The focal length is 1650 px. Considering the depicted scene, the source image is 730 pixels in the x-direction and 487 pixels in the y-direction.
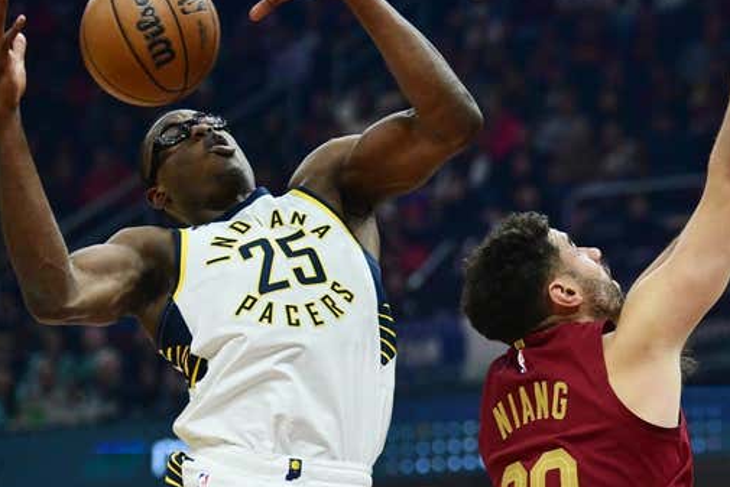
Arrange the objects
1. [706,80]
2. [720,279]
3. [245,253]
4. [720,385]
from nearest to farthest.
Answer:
[720,279], [245,253], [720,385], [706,80]

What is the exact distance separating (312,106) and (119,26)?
11.1 m

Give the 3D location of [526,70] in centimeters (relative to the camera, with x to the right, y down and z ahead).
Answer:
(141, -152, 1438)

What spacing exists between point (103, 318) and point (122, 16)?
911 mm

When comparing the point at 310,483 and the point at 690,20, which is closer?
the point at 310,483

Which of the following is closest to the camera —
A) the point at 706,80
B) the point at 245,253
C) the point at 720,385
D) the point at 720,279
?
the point at 720,279

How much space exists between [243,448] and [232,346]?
252 millimetres

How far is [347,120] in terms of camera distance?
49.4 feet

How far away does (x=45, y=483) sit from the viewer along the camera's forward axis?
36.2 ft

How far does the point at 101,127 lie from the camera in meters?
16.1

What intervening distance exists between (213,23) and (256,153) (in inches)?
408

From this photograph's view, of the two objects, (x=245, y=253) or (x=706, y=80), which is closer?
(x=245, y=253)

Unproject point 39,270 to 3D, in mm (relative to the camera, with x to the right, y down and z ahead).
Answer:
(-755, 64, 3844)

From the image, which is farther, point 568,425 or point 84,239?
point 84,239

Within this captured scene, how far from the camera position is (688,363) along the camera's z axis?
385cm

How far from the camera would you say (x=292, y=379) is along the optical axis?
12.8 feet

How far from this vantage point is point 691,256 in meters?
3.44

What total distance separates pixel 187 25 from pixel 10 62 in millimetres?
796

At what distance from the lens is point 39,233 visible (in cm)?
382

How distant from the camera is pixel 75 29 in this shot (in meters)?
17.9

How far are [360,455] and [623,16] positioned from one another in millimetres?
10950

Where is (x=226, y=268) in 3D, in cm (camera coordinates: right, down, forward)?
(-34, 6, 407)

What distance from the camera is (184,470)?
156 inches
